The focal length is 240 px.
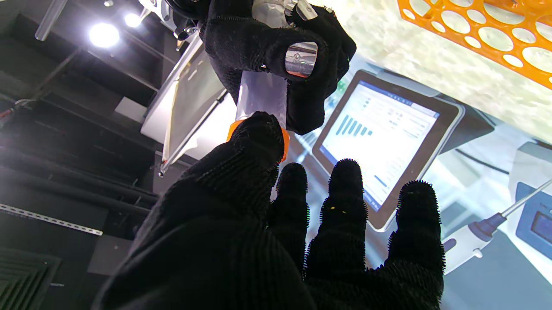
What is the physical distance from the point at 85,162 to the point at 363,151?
3852 mm

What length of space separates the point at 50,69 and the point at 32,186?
6.641ft

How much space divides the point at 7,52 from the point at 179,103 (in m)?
3.041

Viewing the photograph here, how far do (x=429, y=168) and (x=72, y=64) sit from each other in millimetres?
4740

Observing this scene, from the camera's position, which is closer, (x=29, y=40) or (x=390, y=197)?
(x=390, y=197)

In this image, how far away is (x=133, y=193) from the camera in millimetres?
2860

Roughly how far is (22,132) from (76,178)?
100.7 centimetres

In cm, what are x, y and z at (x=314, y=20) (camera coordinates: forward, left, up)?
(14.5, -2.5, 8.2)

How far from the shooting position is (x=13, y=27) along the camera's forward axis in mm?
3187

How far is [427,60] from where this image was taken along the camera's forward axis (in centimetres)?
45.2

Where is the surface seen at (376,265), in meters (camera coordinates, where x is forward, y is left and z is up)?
(0.579, -0.255, -0.273)

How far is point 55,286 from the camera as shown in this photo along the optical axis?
1702 millimetres

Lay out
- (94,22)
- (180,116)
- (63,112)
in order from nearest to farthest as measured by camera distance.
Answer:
1. (180,116)
2. (63,112)
3. (94,22)

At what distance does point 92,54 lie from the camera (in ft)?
11.571

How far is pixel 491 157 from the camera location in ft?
1.706

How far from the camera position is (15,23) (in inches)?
126.76

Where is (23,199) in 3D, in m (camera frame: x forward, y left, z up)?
(2.038, 2.207, -0.401)

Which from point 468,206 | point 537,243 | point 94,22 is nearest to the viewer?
point 537,243

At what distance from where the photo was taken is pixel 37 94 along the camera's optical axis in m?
2.839

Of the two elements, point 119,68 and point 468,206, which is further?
point 119,68

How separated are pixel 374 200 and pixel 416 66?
35.2cm

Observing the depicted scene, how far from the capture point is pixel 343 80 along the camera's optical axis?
3.073 ft
